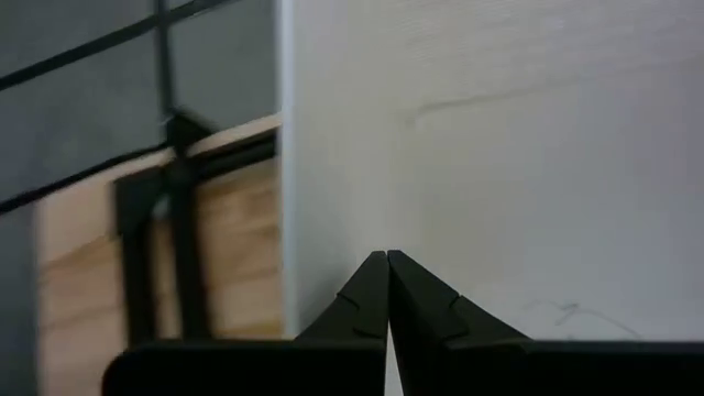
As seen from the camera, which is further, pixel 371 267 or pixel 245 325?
pixel 245 325

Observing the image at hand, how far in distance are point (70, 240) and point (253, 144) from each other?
227 mm

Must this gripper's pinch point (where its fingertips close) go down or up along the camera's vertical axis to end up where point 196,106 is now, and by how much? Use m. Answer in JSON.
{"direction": "up", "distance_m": 0.406}

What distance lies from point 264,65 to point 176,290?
1269mm

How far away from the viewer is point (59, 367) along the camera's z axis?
0.346m

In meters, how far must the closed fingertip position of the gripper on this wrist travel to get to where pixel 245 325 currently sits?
0.239

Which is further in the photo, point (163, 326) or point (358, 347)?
point (163, 326)

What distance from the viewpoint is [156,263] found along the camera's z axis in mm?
338

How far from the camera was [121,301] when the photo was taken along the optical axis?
13.31 inches

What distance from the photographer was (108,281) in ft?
1.139

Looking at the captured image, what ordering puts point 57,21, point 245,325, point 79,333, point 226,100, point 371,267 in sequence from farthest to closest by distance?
point 57,21 → point 226,100 → point 79,333 → point 245,325 → point 371,267

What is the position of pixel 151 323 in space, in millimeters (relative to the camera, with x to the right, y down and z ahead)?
(-188, 113, 325)

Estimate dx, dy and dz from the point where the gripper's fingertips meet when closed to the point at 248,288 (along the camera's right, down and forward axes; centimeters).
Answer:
(-10.4, 5.8, 20.3)

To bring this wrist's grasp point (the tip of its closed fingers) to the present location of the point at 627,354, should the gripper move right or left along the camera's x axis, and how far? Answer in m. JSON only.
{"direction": "right", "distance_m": 0.017}

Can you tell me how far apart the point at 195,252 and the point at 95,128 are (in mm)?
1617

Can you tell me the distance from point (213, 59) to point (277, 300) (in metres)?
1.455

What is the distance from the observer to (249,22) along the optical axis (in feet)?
4.854

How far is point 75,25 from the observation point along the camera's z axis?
5.656 ft

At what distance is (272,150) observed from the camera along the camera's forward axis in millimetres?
328

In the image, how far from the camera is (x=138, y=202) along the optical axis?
34.6 centimetres

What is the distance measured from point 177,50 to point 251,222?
5.091 ft

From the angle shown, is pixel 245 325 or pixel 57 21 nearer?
pixel 245 325

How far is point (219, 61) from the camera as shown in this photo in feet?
4.824

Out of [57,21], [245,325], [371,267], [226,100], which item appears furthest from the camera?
[57,21]

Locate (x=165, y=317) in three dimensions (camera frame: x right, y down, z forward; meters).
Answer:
(-0.175, 0.107, 0.325)

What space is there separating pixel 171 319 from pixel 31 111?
77.70 inches

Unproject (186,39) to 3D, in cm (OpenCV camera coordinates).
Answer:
(-73.8, -70.9, 154.4)
